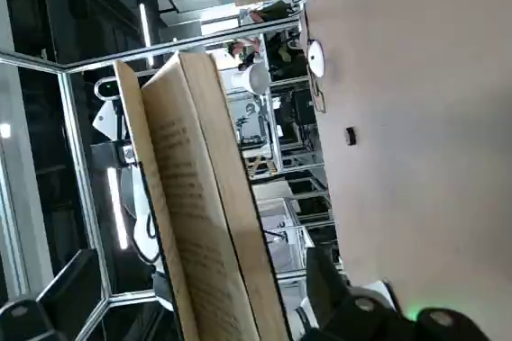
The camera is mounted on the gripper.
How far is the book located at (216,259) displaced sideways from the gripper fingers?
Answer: right: 0.5 cm
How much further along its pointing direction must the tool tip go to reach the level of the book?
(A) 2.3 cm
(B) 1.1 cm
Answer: B
